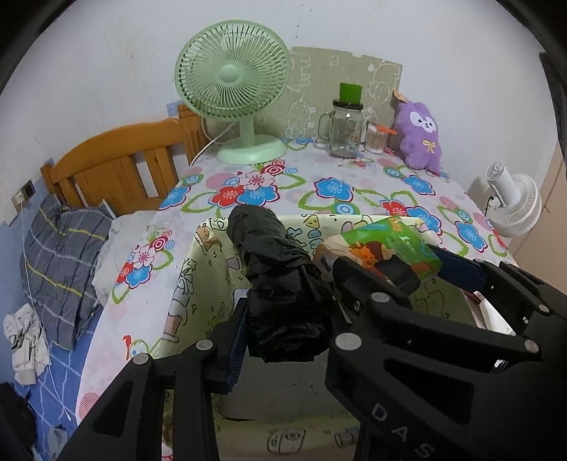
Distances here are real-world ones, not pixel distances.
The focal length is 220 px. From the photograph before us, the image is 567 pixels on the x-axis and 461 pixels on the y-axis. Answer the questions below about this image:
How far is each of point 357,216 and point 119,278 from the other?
1.020 ft

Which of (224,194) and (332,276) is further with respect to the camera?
(224,194)

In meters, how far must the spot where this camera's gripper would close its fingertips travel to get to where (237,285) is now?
0.100

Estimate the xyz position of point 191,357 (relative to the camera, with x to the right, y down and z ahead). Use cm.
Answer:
(-3.3, 3.9, 6.5)

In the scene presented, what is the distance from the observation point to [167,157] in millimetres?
586

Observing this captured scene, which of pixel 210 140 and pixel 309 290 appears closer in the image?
pixel 309 290

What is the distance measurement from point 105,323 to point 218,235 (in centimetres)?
20.3

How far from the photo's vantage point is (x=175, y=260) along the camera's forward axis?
0.268m

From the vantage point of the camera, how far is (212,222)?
0.542 ft

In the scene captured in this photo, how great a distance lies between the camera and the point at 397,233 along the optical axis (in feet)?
0.429

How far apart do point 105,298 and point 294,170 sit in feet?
1.628

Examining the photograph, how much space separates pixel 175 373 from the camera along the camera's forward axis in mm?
63

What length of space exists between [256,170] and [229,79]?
0.668 ft

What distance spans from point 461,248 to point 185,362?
1.321 ft

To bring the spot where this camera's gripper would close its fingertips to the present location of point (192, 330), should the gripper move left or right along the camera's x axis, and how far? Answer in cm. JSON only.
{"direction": "left", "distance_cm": 5.9}

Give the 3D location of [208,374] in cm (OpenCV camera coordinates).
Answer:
(-2.7, 4.4, 6.3)

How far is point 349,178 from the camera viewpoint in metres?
0.419

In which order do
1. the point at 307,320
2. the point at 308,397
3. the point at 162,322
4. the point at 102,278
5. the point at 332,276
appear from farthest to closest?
the point at 102,278, the point at 162,322, the point at 308,397, the point at 332,276, the point at 307,320

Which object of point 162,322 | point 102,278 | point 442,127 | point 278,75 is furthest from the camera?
point 442,127

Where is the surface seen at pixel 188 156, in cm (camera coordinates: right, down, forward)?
(-29.7, -27.9, 57.8)

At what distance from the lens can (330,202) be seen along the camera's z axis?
35.6 cm

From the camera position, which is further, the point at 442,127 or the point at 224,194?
the point at 442,127

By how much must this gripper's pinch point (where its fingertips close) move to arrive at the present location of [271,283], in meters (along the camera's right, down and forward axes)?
(-0.006, -0.017, -0.025)

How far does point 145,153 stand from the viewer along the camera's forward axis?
1.857 feet

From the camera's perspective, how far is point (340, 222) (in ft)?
0.561

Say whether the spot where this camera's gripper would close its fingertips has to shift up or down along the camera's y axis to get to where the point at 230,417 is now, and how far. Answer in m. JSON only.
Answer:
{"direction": "down", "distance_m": 0.105}

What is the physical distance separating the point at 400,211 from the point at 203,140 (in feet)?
1.823
